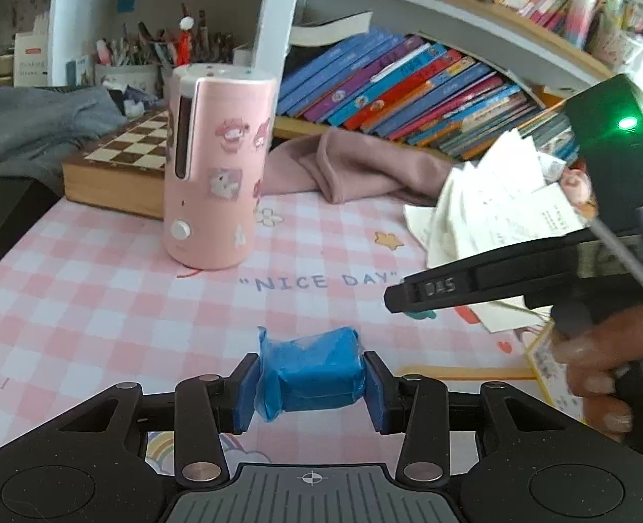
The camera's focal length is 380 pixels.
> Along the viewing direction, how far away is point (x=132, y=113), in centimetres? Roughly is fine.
56 centimetres
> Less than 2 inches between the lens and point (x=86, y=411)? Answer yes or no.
no
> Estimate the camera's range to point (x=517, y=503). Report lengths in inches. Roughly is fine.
2 inches
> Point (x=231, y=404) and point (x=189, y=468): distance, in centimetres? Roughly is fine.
3 centimetres
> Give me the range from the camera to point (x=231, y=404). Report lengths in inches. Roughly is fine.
4 inches
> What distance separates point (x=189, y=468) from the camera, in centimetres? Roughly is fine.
6 centimetres
